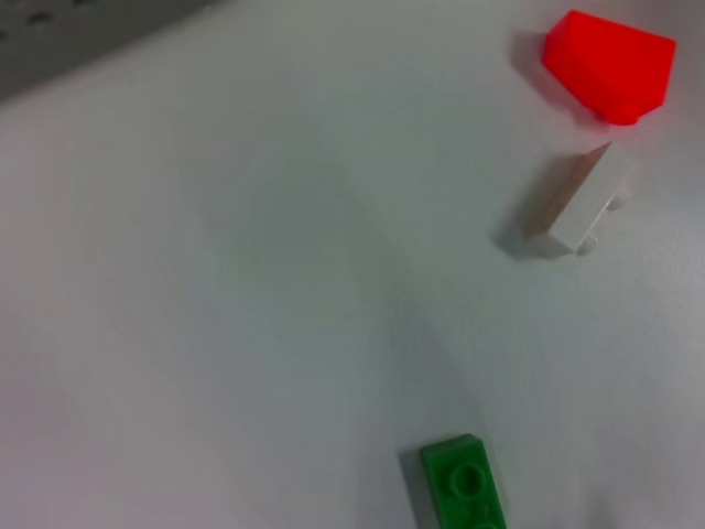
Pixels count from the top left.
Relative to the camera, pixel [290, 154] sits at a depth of 0.187 meters.
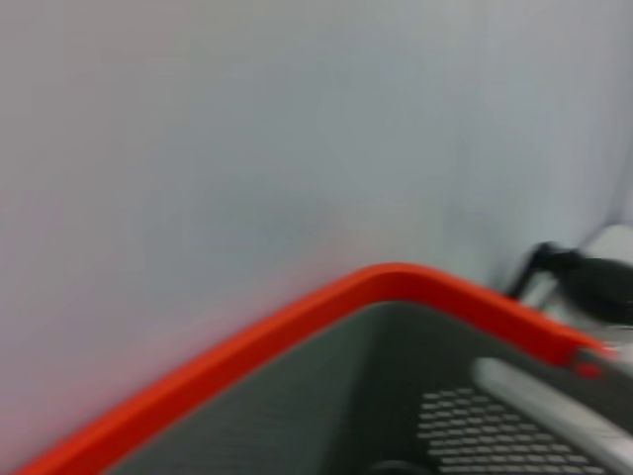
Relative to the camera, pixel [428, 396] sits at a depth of 0.399 meters.
